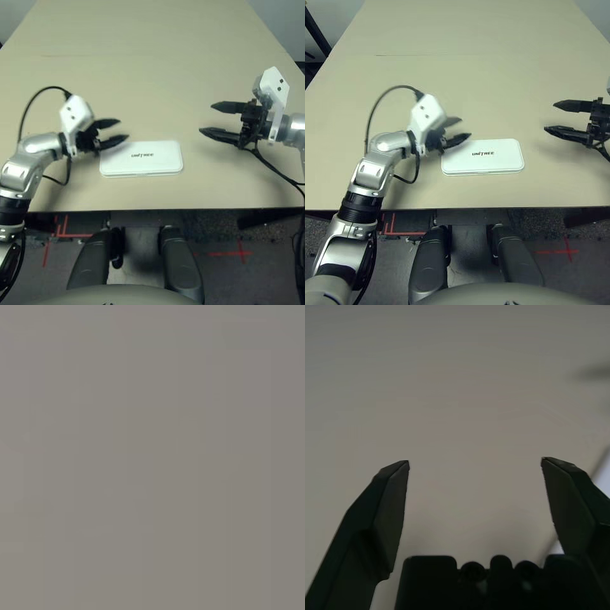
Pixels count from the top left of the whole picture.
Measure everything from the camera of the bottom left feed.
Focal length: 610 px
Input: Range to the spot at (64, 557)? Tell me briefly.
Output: It's 0.255 meters away.
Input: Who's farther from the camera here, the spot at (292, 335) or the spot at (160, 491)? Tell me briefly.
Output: The spot at (292, 335) is more distant.
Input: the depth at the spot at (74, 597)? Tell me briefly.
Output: It's about 0.241 meters away.
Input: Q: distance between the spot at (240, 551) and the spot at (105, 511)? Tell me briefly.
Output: Looks like 0.062 meters.
